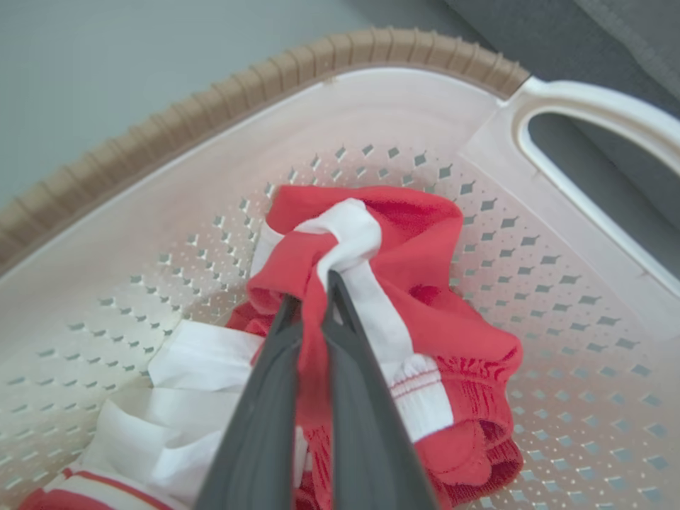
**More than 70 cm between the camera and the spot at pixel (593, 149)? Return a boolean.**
false

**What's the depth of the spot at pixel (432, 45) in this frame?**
13.1 cm

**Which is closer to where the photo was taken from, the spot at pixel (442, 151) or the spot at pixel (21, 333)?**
the spot at pixel (21, 333)

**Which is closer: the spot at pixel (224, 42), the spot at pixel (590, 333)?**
the spot at pixel (590, 333)

